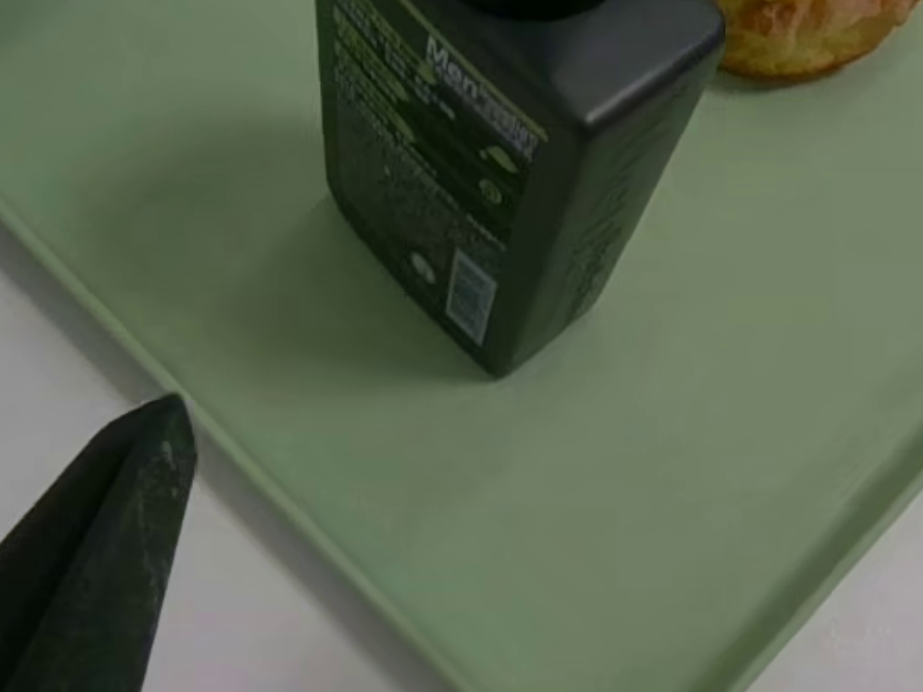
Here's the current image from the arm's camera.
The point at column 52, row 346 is 0 inches above the table.
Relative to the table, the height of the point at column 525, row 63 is 4 inches.
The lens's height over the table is 9 inches.
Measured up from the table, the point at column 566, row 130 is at 4 inches.
